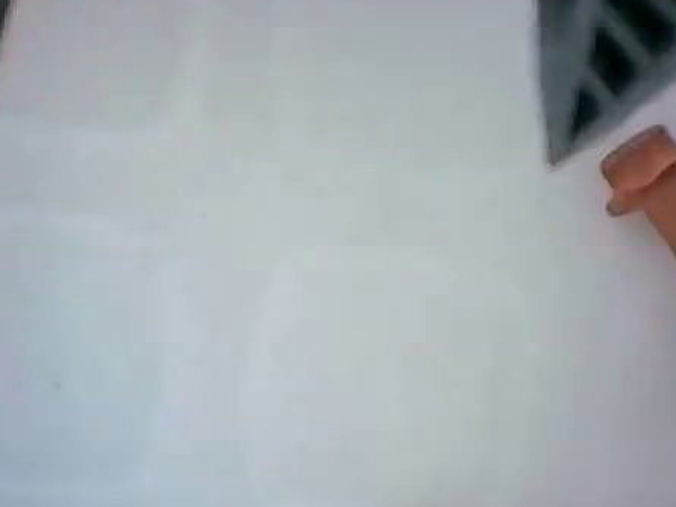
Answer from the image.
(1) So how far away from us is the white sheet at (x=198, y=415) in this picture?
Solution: That's 27 cm.
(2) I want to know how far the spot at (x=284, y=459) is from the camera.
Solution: Roughly 27 cm.
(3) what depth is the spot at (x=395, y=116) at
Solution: Roughly 29 cm.
